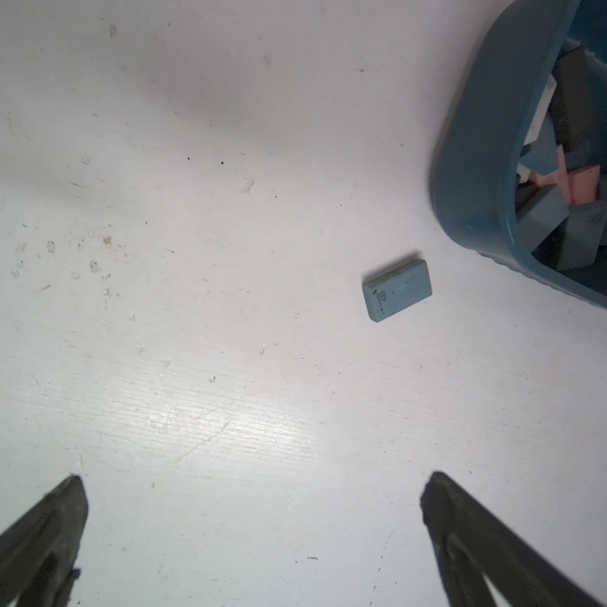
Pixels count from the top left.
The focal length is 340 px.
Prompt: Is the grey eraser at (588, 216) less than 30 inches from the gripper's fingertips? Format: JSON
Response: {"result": true}

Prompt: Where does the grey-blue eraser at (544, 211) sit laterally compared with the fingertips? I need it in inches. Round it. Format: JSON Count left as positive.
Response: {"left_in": -7}

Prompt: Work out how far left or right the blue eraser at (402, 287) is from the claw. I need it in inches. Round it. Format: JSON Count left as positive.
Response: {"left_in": -4}

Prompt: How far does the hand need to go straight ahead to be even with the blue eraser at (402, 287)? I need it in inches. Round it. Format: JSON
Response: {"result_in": 6}

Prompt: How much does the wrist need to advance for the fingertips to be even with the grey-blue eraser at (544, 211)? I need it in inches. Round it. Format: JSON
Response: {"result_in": 6}

